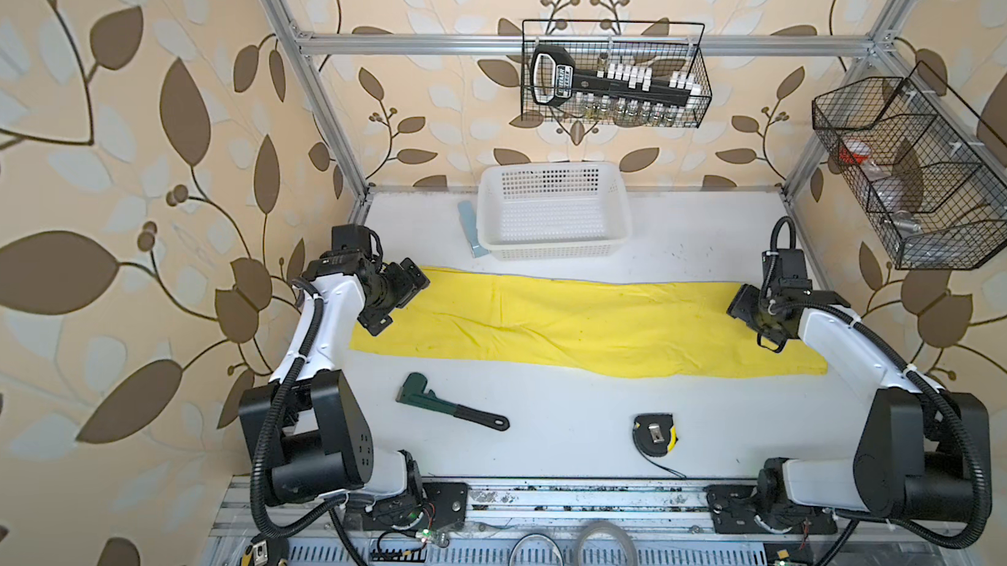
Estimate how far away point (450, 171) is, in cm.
122.1
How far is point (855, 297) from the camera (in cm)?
98.4
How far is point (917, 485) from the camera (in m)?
0.427
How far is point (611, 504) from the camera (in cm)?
76.7
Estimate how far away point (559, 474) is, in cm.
78.8
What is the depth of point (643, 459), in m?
0.805
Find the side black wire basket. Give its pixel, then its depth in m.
(911, 154), 0.817 m
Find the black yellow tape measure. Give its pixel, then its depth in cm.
(655, 435), 80.3 cm
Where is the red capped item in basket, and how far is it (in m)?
(854, 151), 0.821 m
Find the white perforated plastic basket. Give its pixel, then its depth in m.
(524, 210), 1.190 m
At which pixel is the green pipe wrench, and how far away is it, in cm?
(415, 390), 86.7 cm
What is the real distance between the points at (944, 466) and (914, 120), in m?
0.625
